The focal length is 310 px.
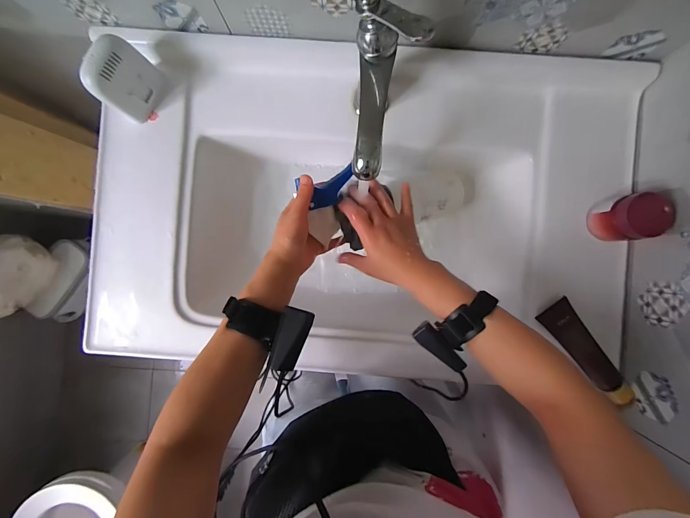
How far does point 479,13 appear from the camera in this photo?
0.379 m

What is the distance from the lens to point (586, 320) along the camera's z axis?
1.640 feet

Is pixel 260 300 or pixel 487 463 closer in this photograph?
pixel 260 300

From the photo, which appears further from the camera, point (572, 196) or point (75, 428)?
point (75, 428)

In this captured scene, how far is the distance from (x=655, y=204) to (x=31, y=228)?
1437 millimetres

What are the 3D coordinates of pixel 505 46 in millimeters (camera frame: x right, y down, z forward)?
(217, -287, 425)

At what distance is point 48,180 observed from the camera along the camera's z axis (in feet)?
2.244

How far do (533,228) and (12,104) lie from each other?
0.962 metres

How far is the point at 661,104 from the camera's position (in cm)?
42.3

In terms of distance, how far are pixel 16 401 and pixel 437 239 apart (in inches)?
58.63

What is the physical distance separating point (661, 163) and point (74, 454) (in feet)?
6.460

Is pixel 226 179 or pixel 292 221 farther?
pixel 226 179

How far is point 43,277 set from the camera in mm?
1002

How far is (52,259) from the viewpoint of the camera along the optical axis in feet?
3.327

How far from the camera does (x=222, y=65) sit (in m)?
0.474

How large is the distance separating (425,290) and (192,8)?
18.25 inches

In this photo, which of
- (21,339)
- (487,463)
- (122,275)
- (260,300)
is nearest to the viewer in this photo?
(260,300)

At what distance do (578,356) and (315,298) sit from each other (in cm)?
42.0

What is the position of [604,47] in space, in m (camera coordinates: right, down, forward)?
(0.343, -0.279, 0.416)

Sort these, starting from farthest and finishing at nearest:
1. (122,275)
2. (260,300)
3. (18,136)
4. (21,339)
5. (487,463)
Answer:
(21,339) > (487,463) > (18,136) > (122,275) > (260,300)

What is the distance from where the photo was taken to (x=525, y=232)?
0.483 metres

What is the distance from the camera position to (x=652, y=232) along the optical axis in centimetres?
38.5

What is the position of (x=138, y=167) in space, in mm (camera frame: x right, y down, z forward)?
(-313, -138, 475)
